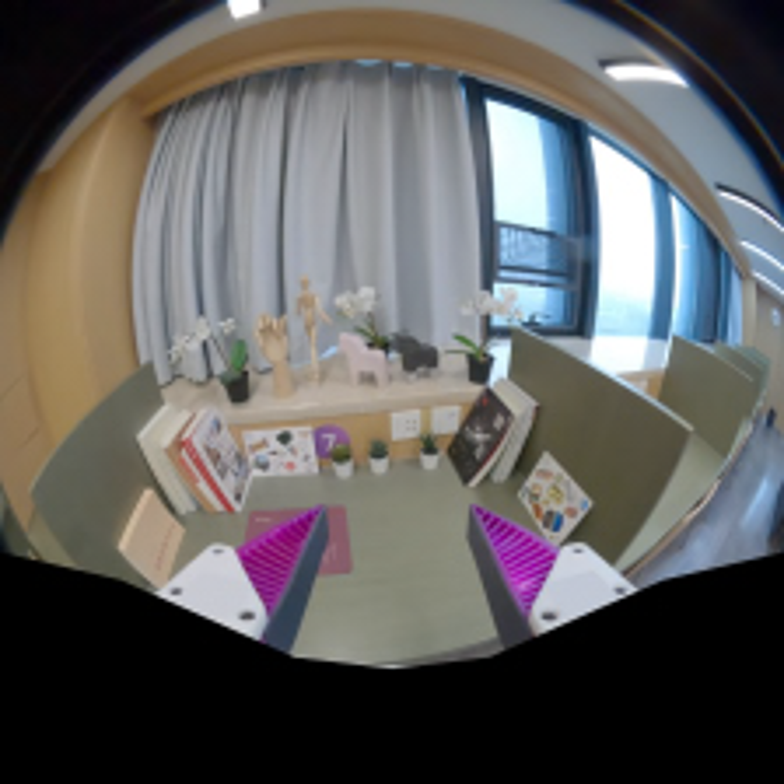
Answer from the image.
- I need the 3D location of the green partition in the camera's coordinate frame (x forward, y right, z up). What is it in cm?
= (50.4, 42.3, -7.6)
